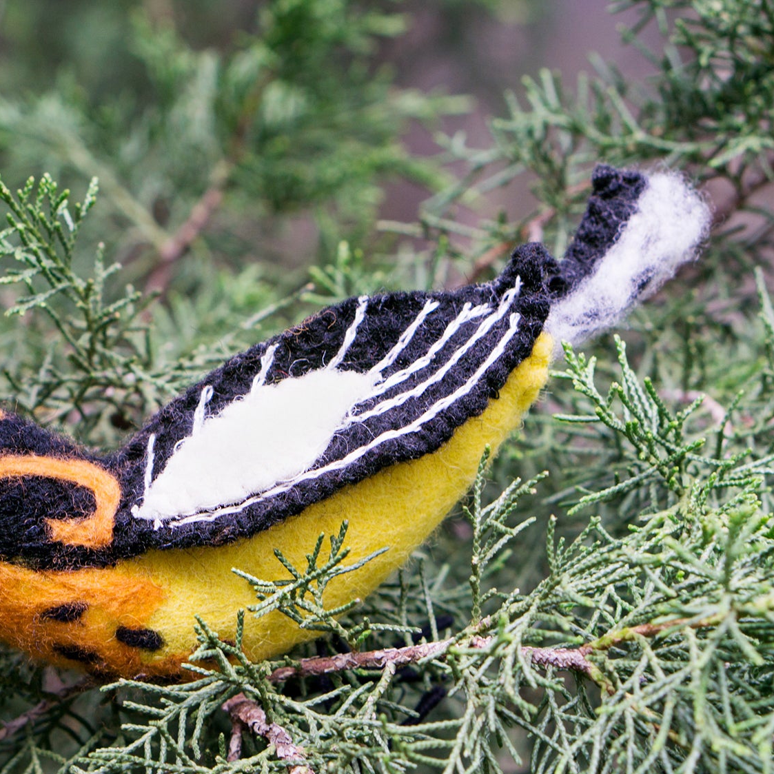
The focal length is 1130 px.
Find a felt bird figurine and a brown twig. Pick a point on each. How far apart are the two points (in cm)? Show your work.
Felt bird figurine: at (247, 459), depth ≈ 17.0 cm
Brown twig: at (486, 641), depth ≈ 17.1 cm
Difference in the image plane ≈ 4.5 cm
Depth difference = 17.1 − 17.0 = 0.1 cm
Distance = √(difference in the image plane² + depth difference²) = √(4.5² + 0.1²) = 4.5 cm
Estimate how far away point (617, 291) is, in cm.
18.4
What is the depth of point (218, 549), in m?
0.17
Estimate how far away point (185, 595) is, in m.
0.17
